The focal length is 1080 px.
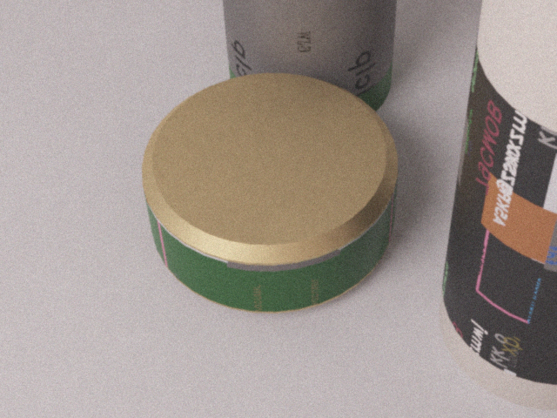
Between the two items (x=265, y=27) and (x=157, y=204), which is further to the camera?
(x=265, y=27)

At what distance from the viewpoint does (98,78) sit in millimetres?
431

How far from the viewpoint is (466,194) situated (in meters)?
0.29

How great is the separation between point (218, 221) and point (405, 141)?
0.325 ft

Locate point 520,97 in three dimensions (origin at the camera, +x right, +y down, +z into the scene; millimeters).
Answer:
(55, -25, 246)

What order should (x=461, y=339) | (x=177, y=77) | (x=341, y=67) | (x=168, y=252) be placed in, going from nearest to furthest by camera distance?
(x=461, y=339) → (x=168, y=252) → (x=341, y=67) → (x=177, y=77)

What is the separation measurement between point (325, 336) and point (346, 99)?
0.268ft

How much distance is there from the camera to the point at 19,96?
0.43 metres

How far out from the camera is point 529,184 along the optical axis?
0.854ft

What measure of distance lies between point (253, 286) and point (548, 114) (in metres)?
0.13

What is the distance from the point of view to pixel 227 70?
0.43 meters

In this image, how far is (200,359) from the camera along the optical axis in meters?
0.34

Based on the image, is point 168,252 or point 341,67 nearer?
point 168,252

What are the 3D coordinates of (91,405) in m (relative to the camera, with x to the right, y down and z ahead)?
(-0.058, 0.061, 0.335)

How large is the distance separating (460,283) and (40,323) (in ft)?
0.46

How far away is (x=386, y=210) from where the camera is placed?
34.6 centimetres

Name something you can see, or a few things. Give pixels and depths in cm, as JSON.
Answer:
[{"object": "can", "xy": [271, 192], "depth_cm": 34.3}]

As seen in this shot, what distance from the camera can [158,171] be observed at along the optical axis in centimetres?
35.0
